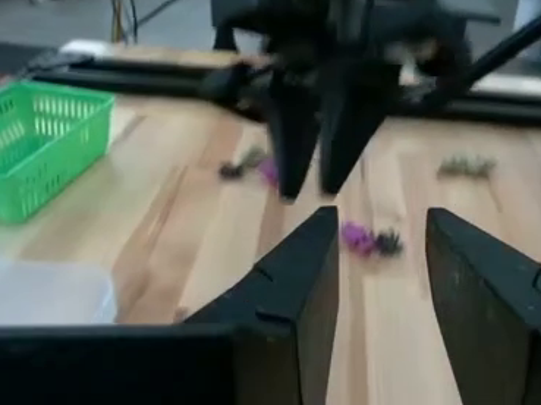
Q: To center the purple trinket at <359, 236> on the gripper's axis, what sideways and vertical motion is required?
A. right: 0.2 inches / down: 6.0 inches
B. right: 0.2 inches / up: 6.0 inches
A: A
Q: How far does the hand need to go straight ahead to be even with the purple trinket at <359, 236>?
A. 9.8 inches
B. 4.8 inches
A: A
